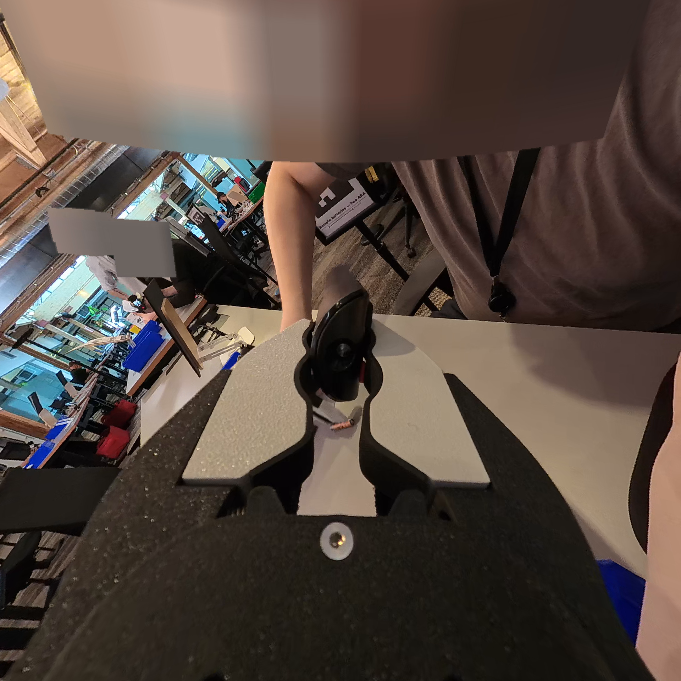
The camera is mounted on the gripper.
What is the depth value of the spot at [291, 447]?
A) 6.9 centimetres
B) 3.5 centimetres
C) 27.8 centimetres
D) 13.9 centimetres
A) 6.9 centimetres
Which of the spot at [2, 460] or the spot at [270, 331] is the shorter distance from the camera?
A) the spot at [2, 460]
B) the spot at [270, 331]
B) the spot at [270, 331]
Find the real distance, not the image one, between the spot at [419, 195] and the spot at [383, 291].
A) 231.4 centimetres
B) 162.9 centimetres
B) 162.9 centimetres
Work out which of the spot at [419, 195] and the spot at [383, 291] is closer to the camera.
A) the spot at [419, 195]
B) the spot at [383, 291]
A) the spot at [419, 195]
